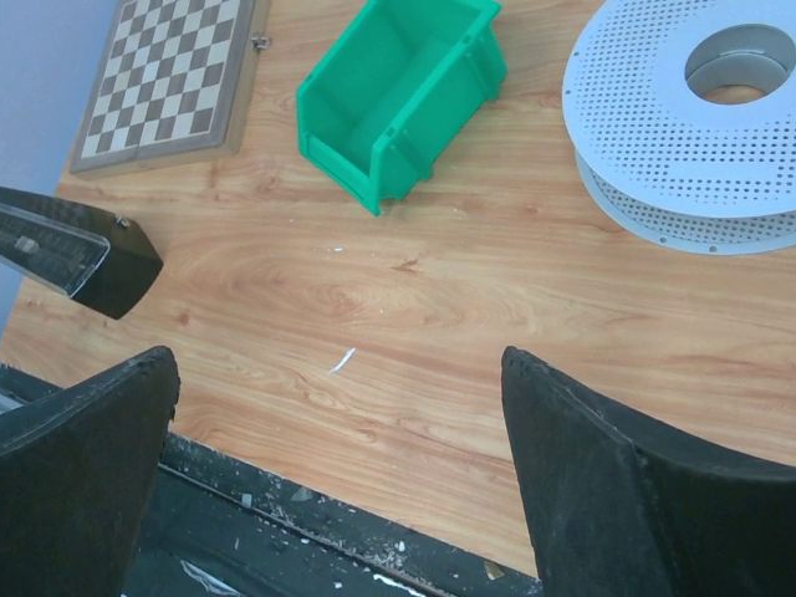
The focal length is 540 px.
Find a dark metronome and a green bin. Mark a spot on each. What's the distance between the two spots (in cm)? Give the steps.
Dark metronome: at (64, 241), depth ≈ 54.5 cm
Green bin: at (404, 77), depth ≈ 51.7 cm
Gap across the image ≈ 38.1 cm
Depth gap = 54.5 − 51.7 = 2.8 cm
Straight-line distance = √(gap across the image² + depth gap²) = √(38.1² + 2.8²) = 38.2 cm
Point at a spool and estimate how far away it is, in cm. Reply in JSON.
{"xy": [738, 179], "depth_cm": 29.8}
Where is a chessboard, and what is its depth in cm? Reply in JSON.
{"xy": [167, 108], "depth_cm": 65.4}
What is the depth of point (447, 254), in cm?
44.8
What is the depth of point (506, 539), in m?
0.368
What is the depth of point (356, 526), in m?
0.439
